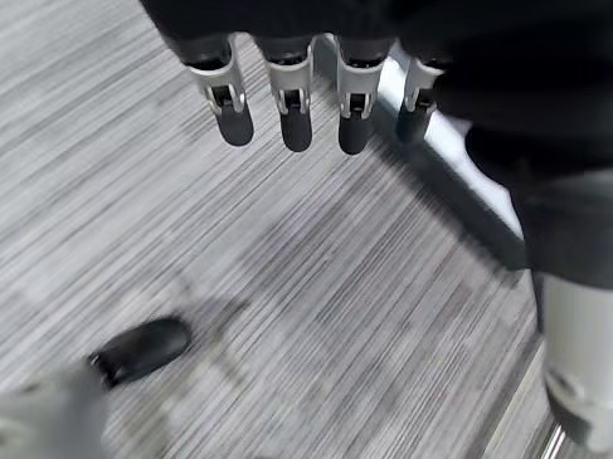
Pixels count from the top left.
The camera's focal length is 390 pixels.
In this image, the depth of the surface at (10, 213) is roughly 57.2 cm.
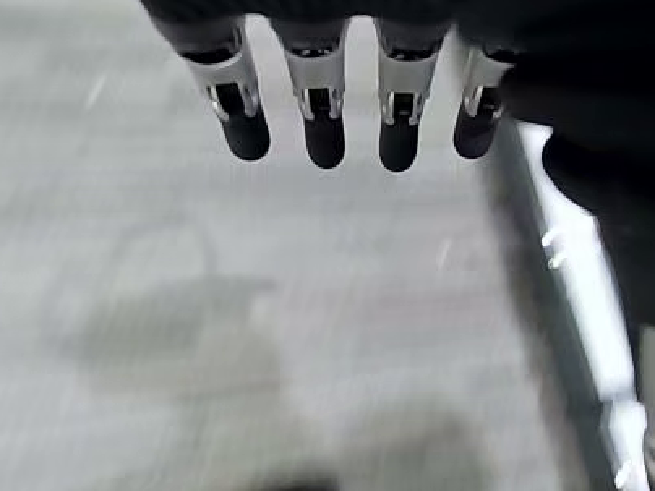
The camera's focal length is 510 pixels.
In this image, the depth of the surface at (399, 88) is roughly 14.5 cm.
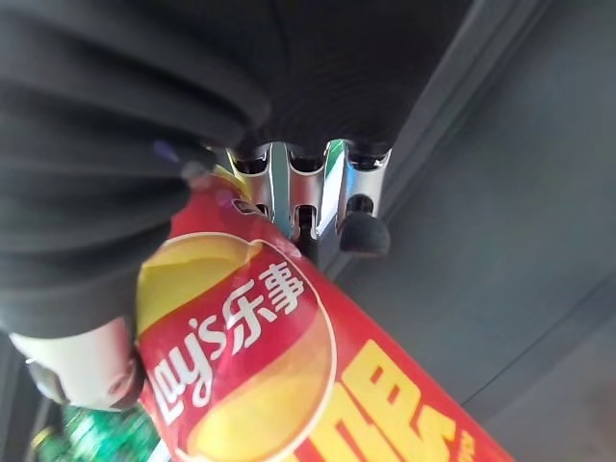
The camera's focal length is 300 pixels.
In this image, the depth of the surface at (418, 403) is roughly 7.7 cm.
